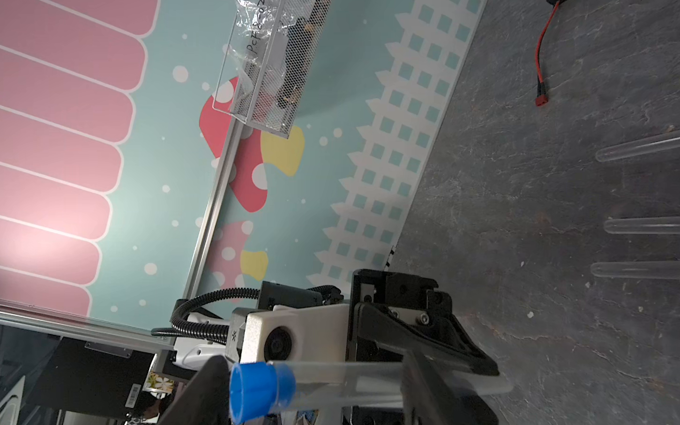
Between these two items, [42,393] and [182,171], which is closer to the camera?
[182,171]

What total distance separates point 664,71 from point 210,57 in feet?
2.243

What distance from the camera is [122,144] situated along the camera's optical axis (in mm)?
622

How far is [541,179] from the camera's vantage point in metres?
0.442

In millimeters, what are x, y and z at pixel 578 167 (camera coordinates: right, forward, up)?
(281, 402, 52)

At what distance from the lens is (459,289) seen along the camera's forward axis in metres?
0.529

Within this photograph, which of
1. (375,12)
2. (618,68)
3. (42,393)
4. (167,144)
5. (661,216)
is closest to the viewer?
(661,216)

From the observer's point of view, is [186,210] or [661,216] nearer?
[661,216]

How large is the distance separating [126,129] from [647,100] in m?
0.813

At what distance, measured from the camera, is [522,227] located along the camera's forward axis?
1.477 feet

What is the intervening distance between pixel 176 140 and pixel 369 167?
1.456 feet

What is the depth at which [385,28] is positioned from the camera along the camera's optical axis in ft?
2.315

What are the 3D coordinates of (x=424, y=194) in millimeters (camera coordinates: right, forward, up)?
(176, 692, 38)

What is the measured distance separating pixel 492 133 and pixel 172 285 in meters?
0.726

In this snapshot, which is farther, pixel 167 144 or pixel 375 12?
pixel 375 12

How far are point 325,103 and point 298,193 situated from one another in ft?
0.661

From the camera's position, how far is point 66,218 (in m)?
0.627

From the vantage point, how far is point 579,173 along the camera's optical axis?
0.398 m

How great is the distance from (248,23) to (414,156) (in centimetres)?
46.6

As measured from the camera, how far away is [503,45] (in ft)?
1.904

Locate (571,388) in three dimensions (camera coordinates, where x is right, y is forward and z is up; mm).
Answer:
(232, 350, -166)

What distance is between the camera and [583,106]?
16.32 inches

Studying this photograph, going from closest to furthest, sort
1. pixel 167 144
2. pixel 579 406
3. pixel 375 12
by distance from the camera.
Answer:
1. pixel 579 406
2. pixel 167 144
3. pixel 375 12
